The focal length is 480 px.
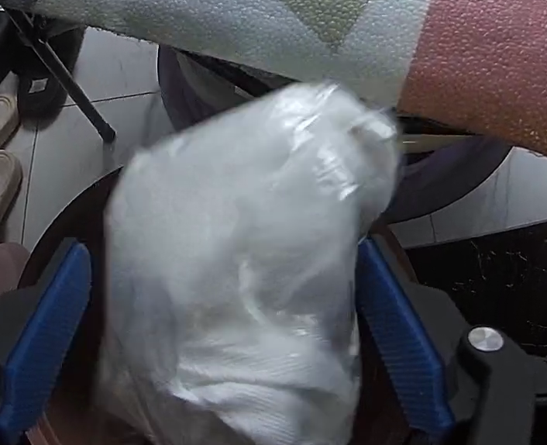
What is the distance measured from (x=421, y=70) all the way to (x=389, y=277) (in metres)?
0.07

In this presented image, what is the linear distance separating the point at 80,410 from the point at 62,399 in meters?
0.02

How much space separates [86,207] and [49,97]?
20.82 inches

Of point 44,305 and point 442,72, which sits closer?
point 44,305

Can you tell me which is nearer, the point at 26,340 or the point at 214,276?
the point at 26,340

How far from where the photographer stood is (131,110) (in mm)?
727

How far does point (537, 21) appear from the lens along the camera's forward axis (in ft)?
0.45

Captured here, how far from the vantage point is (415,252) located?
2.039ft

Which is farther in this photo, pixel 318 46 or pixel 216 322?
pixel 318 46

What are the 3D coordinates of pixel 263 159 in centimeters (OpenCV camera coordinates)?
(-0.2, -1.5, 11.6)

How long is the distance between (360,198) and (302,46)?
0.211 feet

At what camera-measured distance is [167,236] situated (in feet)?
0.38

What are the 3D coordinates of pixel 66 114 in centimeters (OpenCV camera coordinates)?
(-35.1, -17.5, 73.8)

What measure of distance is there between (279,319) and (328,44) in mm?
91

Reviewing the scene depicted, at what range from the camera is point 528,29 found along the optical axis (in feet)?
0.45

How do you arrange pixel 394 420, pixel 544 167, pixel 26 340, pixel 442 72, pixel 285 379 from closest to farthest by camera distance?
pixel 26 340, pixel 285 379, pixel 442 72, pixel 394 420, pixel 544 167

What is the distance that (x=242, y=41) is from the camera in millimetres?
157

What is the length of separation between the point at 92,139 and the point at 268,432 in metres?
0.70

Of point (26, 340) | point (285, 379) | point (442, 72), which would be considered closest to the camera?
point (26, 340)

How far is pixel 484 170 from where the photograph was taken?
0.46 meters

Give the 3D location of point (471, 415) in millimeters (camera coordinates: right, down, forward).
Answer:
(32, 33, 69)

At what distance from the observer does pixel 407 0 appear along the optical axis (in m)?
0.15

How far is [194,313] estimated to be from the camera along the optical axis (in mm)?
111
